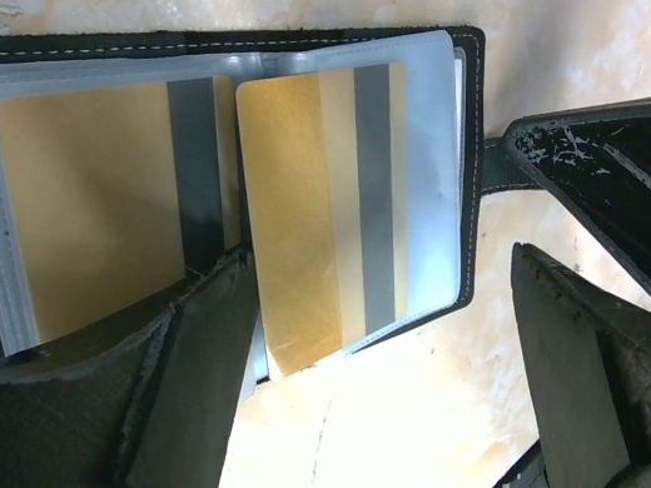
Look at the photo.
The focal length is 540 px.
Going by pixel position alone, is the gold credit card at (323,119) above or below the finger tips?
above
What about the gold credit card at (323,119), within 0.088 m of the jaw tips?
yes
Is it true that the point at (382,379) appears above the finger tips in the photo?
no
